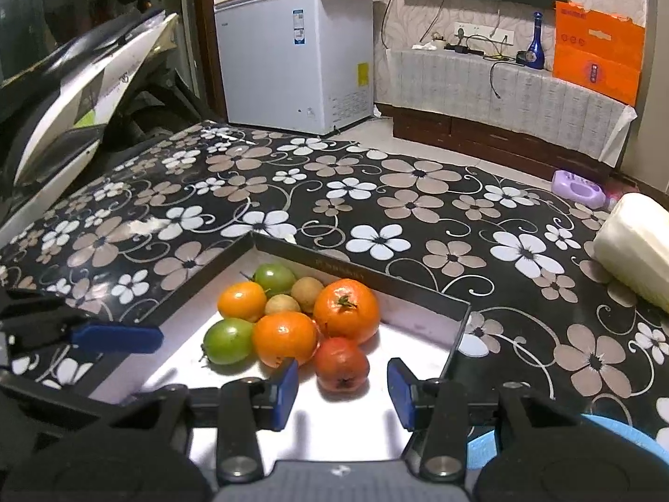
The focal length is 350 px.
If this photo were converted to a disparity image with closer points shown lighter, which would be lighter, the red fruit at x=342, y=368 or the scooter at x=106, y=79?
The red fruit.
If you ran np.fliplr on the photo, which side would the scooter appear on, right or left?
Right.
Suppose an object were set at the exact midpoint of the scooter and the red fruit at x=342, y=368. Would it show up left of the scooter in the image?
No.
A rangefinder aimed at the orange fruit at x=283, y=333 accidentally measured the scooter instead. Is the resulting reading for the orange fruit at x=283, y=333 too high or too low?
Too high.
